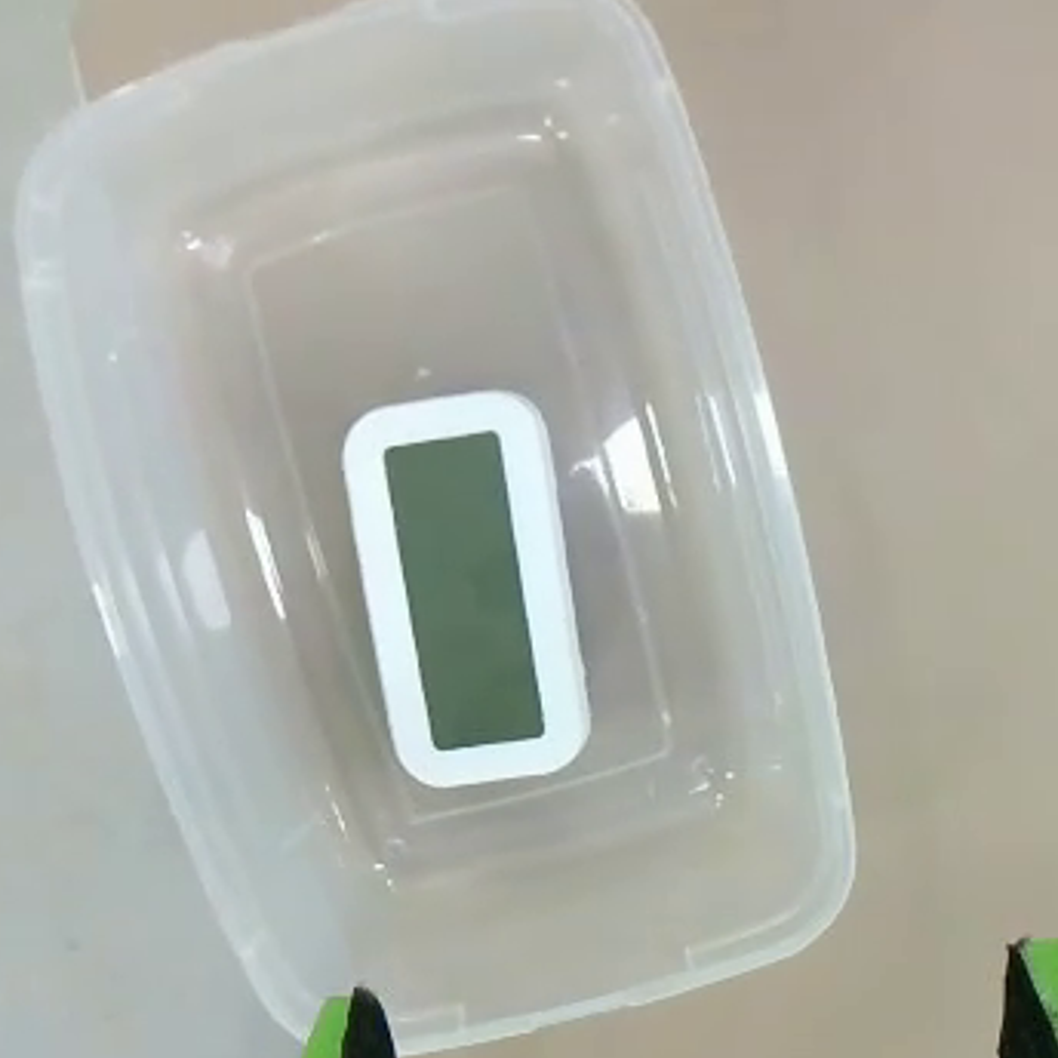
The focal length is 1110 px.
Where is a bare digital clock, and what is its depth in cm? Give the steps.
Position in the image: (465, 585)
Opposite edges: (436, 397), (500, 779)
Apparent span = √((500 - 436)² + (779 - 397)²) = 387 px
Physical span ≈ 13.6 cm
Distance = focal length × physical span / apparent span = 1110 × 13.6 / 387 = 39.0 cm
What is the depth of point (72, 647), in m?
1.233
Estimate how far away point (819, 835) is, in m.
0.367
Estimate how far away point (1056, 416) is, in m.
0.432
